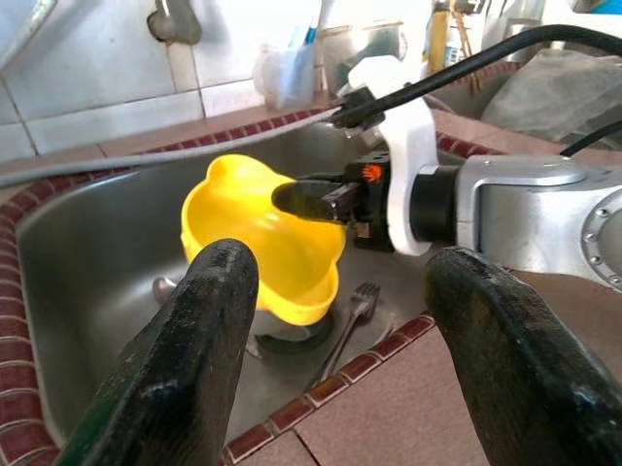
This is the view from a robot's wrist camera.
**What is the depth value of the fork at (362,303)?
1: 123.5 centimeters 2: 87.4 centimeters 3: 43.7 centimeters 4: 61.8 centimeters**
3

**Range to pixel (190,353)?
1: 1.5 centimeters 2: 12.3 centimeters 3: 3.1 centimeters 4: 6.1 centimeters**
4

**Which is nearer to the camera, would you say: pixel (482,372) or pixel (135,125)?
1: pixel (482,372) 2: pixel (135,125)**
1

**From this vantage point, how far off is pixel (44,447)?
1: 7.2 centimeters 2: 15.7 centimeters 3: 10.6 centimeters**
2

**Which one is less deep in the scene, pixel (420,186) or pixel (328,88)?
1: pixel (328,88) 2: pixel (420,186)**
2

